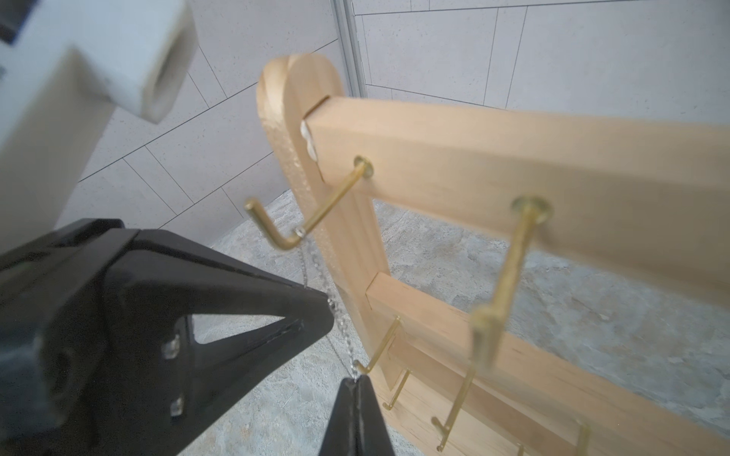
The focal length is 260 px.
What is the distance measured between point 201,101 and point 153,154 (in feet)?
0.393

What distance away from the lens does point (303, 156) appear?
0.255 ft

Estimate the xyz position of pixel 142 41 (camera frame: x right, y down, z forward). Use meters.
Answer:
(-0.051, -0.045, 0.061)

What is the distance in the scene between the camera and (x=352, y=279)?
0.129m

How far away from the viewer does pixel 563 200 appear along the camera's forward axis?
0.046 metres

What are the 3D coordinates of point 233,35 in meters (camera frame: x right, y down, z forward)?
(-0.208, -0.334, 0.442)

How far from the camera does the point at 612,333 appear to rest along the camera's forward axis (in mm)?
261

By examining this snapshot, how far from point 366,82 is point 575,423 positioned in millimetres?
656

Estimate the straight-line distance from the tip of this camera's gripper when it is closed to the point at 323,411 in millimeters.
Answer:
226

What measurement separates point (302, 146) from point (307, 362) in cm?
29.8

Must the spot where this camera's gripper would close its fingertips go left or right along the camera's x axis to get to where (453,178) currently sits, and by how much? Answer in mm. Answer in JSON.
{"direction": "right", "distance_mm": 22}

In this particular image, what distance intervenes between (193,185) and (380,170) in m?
0.548

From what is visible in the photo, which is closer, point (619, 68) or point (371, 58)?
point (619, 68)

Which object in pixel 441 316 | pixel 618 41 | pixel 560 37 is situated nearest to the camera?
pixel 441 316

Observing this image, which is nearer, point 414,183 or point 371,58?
point 414,183

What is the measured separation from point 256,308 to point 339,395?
0.042 m

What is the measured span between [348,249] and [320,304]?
0.027 metres

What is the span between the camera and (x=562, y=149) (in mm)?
44

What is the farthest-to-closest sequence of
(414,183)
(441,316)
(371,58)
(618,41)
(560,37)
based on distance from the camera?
(371,58), (560,37), (618,41), (441,316), (414,183)

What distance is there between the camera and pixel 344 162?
75mm

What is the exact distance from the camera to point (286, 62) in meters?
0.068

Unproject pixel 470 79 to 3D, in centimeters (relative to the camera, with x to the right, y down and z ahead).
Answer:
(19.6, -25.3, 42.7)

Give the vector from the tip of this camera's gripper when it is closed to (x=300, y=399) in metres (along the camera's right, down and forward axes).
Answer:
(-0.062, 0.119, 0.201)

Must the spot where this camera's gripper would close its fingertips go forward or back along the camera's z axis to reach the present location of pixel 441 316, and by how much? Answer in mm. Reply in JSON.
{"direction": "forward", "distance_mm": 30}

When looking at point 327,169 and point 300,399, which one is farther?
point 300,399

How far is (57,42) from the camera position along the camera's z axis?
59 millimetres

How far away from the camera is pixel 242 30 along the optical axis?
0.447 metres
